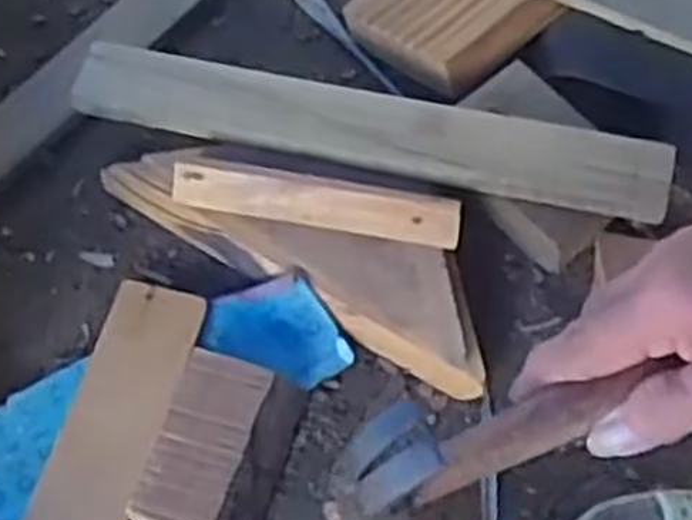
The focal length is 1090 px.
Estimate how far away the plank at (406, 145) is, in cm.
56.6
